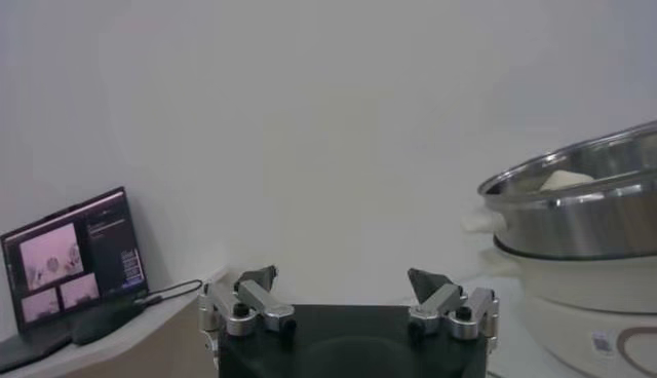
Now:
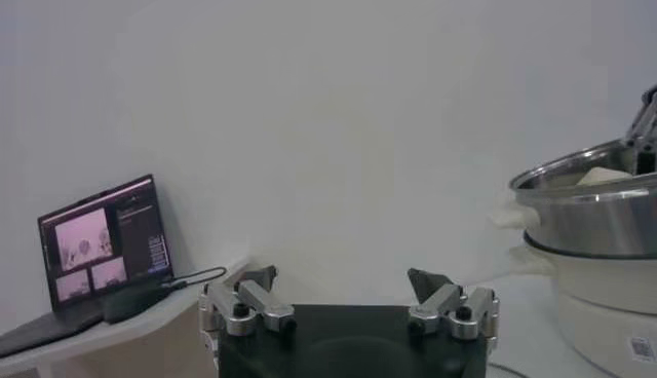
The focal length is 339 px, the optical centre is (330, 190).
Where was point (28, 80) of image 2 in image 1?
out of view
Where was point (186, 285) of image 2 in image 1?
[161, 300]
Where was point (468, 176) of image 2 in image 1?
[442, 180]
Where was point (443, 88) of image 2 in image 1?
[415, 95]
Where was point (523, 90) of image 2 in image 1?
[491, 96]
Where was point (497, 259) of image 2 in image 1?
[472, 261]
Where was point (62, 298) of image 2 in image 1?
[28, 319]
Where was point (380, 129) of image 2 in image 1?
[355, 136]
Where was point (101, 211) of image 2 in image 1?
[69, 226]
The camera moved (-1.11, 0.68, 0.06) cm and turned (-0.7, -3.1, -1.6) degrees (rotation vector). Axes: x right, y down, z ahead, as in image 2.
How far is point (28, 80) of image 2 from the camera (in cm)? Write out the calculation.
In image 1: out of view, so can't triangulate
Depth by eye ≈ 90.0 cm
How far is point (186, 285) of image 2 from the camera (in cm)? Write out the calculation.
In image 1: (161, 300)
Lens distortion: small
Without the rotation = (161, 300) rotated by (0.7, 3.1, 1.6) degrees = (181, 288)
Shift in x = 181 - 186 = -5 px, too small to triangulate
Depth by eye ≈ 65.8 cm
